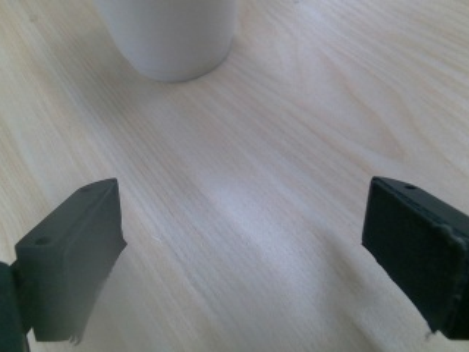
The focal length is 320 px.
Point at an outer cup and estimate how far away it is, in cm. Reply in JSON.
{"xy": [170, 33], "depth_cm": 13.8}
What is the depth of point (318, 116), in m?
0.15
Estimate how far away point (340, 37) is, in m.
0.17
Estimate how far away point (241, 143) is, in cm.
14.6
